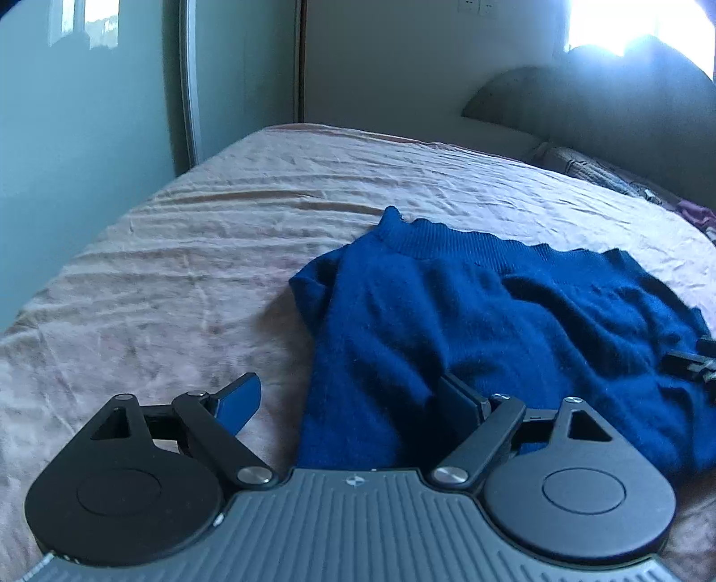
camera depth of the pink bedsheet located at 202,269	24.9 centimeters
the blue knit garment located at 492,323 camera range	19.1 centimeters
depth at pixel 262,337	20.4 centimeters
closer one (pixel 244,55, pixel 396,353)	Pixel 396,353
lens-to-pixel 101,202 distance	54.1 centimeters
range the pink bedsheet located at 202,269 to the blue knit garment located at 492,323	21.9 centimeters
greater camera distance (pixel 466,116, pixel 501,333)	Pixel 466,116
